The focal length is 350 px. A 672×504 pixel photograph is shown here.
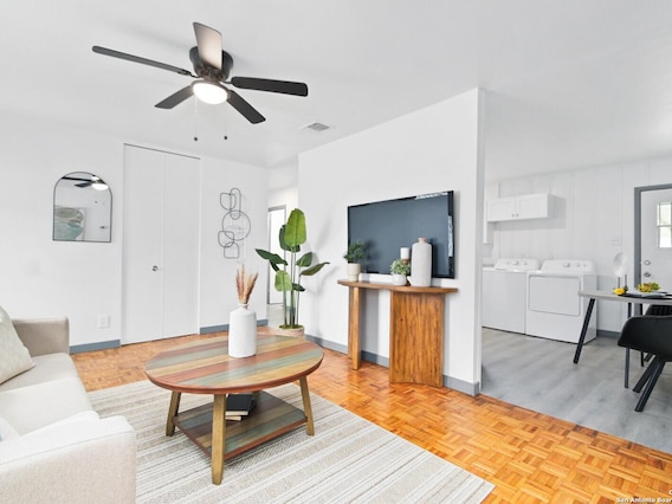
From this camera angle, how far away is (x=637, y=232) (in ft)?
15.7

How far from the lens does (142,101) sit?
3.25 metres

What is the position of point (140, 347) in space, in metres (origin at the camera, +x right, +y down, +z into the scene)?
(-2.37, 1.16, 4.28)

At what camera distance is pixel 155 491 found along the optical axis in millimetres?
1657

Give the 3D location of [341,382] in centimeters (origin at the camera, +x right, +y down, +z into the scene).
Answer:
(5, 116, 311)

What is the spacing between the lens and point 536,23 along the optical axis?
80.7 inches

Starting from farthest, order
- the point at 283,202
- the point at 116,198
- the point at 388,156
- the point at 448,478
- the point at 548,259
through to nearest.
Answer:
the point at 283,202
the point at 548,259
the point at 116,198
the point at 388,156
the point at 448,478

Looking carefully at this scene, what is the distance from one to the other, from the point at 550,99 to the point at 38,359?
4.29m

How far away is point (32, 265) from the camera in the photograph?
12.3 feet

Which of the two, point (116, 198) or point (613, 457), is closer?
point (613, 457)

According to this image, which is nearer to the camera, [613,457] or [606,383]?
[613,457]

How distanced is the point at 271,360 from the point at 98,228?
130 inches

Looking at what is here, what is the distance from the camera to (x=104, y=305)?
417 centimetres

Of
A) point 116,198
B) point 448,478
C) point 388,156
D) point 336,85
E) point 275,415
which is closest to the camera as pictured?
point 448,478

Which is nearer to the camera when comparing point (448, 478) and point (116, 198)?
point (448, 478)

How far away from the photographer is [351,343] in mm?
3558

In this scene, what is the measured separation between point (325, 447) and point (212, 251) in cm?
367

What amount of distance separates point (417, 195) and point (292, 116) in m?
1.47

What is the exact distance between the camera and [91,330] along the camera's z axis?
409 centimetres

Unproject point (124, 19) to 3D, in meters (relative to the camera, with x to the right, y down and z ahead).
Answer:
(-1.26, -1.39, 2.11)

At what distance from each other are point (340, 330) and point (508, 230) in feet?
12.2

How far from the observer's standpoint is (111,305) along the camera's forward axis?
4218 millimetres

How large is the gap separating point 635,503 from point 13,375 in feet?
10.2
